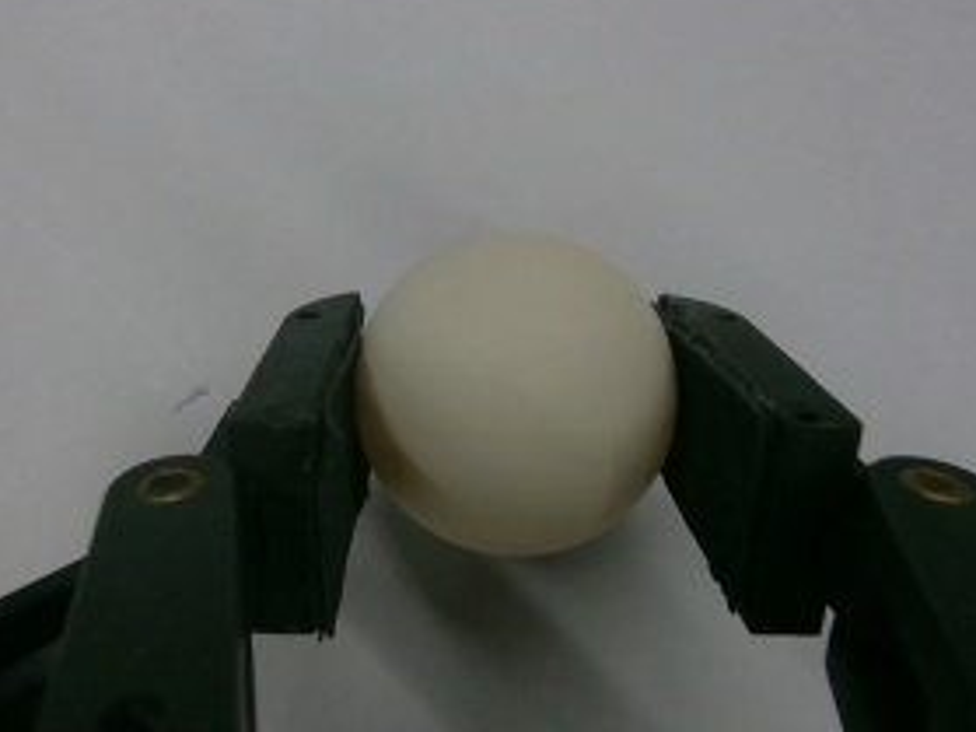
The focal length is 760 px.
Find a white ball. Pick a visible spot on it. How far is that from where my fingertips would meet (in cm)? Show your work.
Where the fingertips would meet: at (506, 369), depth ≈ 11.2 cm
White ball: at (515, 362), depth ≈ 7.7 cm
Ahead = object depth − fingertip depth = 7.7 − 11.2 = -3.5 cm
Right of the fingertips ≈ -0.2 cm
Down from the fingertips ≈ -0.3 cm
Straight-line distance = √(ahead² + right² + down²) = √((-3.5)² + (-0.2)² + (-0.3)²) = 3.5 cm
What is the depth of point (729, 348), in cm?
8.4
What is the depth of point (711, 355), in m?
0.084
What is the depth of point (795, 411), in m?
0.071
